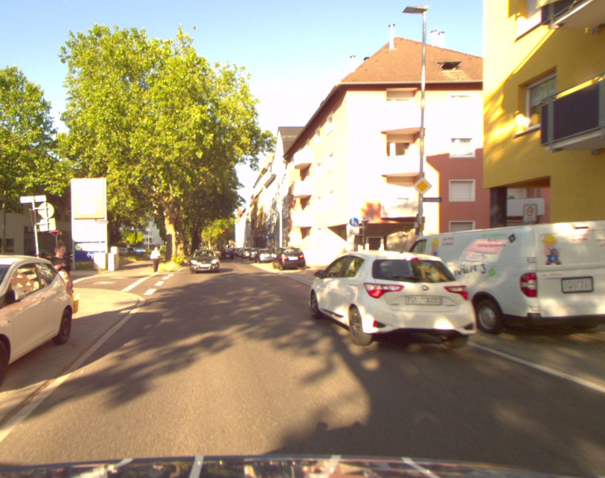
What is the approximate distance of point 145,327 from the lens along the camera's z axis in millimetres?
8136

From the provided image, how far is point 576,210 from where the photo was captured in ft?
39.3

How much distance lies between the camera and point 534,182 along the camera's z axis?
1350 centimetres

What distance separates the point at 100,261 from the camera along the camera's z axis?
77.5ft

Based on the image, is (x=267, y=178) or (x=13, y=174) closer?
(x=13, y=174)

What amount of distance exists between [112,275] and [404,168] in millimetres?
18962

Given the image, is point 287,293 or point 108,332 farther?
point 287,293

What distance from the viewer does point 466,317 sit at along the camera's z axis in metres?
5.84

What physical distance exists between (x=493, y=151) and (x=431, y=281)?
886 cm

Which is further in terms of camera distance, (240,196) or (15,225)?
(240,196)

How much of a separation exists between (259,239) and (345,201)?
52926mm

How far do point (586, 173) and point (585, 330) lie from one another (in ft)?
19.2

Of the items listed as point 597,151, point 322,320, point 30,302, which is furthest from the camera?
point 597,151

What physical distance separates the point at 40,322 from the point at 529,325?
7.41 m

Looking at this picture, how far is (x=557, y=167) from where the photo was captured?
12519mm

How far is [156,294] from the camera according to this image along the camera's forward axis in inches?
537

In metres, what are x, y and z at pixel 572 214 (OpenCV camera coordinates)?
(6.34, -0.55, 12.09)

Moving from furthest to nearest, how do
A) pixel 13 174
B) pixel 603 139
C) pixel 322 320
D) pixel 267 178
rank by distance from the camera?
pixel 267 178
pixel 13 174
pixel 603 139
pixel 322 320

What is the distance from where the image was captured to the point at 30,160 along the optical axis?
24649 millimetres

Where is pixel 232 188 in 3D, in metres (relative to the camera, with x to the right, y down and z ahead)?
(-12.81, -8.85, 70.02)

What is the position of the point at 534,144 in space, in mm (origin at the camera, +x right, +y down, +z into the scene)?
(6036, -2555, 13230)

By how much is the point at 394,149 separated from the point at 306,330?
2290 centimetres

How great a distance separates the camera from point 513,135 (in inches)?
552
